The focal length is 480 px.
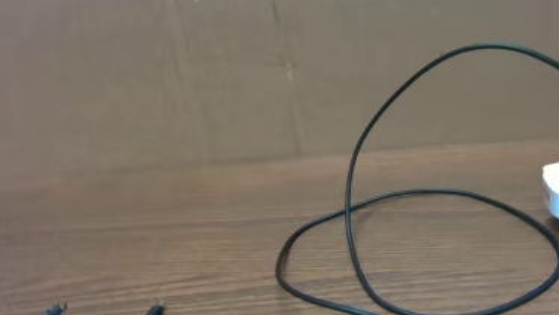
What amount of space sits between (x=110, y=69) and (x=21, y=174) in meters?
0.260

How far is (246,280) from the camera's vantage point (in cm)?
43.1

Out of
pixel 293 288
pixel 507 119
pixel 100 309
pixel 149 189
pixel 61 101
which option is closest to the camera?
pixel 293 288

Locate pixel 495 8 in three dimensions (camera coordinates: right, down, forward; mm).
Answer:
(245, -169, 524)

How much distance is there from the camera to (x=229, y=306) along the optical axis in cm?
40.1

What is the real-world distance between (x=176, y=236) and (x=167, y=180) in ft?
0.549

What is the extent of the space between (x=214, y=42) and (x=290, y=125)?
14.5 centimetres

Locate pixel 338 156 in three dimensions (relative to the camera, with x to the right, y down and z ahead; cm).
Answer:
(7.9, -0.1, 63.5)

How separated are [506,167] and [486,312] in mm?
237

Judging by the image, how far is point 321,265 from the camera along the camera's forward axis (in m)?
0.427

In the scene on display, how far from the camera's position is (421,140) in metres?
0.611

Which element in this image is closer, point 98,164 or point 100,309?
point 100,309

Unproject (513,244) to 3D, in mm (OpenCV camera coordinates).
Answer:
(201, 75, 393)

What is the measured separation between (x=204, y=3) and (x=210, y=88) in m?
0.109

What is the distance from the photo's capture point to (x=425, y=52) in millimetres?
566

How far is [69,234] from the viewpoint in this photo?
58.8 cm

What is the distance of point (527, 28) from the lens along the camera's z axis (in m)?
0.523

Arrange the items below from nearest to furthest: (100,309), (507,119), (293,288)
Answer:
(293,288)
(100,309)
(507,119)

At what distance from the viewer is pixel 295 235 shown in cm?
47.9

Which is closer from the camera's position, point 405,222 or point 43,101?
point 405,222

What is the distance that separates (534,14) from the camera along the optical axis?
515 mm

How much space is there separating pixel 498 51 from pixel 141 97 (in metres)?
0.474
